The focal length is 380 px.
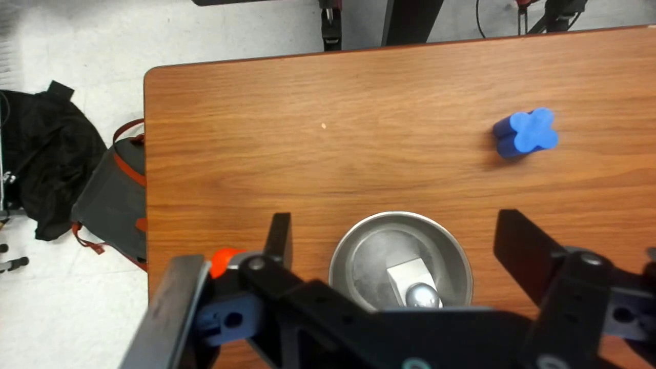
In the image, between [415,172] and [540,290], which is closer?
[540,290]

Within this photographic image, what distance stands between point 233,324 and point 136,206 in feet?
3.587

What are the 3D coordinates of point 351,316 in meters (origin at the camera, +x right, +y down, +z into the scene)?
(0.005, 0.029, 0.084)

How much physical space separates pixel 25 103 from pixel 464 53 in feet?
4.500

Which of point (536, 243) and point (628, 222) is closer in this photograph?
point (536, 243)

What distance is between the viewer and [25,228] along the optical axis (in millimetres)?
1199

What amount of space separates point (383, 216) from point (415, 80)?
146mm

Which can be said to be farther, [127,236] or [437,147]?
[127,236]

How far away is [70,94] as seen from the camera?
120.0 centimetres

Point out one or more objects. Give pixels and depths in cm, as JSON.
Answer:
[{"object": "grey bag", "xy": [110, 204], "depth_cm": 107.5}]

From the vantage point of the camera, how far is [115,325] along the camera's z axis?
3.843 feet

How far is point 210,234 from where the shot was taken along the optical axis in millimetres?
389

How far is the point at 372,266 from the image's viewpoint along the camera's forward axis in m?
0.369

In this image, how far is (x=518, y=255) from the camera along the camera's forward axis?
0.463 ft

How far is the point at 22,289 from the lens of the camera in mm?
1196

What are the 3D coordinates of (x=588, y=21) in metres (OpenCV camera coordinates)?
(0.758, -0.483, 1.104)

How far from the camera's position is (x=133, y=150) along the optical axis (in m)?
1.092

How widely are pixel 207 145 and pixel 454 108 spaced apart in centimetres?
25.4
